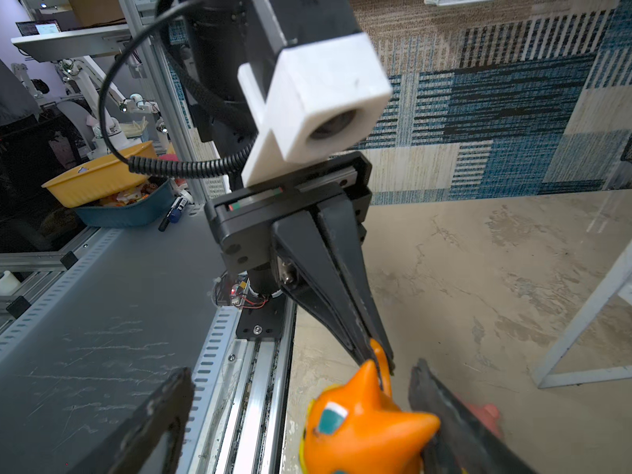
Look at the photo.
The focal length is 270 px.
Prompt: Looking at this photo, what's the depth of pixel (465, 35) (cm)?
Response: 52.1 cm from the camera.

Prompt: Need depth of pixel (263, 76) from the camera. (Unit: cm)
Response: Estimated at 8.7 cm.

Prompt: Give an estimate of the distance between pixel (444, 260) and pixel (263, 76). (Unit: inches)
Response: My estimate is 19.0 in.

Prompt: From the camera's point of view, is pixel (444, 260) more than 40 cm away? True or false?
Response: True

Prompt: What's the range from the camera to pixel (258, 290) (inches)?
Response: Around 17.1 in.

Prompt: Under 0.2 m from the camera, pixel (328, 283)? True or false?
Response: True

